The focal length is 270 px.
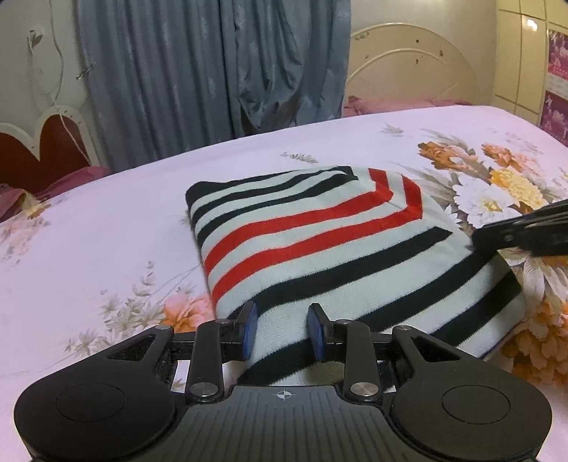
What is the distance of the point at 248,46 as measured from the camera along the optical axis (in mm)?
1194

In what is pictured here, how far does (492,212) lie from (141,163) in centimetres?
155.5

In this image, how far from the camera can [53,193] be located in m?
1.15

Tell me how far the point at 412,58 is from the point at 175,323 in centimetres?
209.8

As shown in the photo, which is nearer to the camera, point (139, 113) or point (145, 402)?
point (145, 402)

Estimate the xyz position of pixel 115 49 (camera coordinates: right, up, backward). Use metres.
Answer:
(-0.851, 0.935, -0.965)

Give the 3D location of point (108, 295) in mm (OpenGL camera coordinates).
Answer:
(-176, -62, -229)

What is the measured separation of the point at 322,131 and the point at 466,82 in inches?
87.20

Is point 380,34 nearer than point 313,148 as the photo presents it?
No

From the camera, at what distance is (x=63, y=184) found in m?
1.18

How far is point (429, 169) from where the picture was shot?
377 mm

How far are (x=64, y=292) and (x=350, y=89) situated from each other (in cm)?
176.7

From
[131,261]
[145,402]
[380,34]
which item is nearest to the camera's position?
[145,402]

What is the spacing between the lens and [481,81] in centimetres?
174.1

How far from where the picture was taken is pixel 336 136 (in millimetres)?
483

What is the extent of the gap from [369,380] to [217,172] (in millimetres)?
387

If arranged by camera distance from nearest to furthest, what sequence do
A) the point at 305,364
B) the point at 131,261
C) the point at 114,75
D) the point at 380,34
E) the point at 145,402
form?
1. the point at 145,402
2. the point at 305,364
3. the point at 131,261
4. the point at 114,75
5. the point at 380,34

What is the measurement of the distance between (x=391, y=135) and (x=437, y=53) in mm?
1837

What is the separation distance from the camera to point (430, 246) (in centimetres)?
18.8

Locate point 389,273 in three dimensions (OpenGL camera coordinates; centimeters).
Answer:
(7.0, -2.8, -17.2)

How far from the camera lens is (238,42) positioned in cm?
115.7

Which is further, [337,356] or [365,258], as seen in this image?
[365,258]

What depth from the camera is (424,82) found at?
1634mm
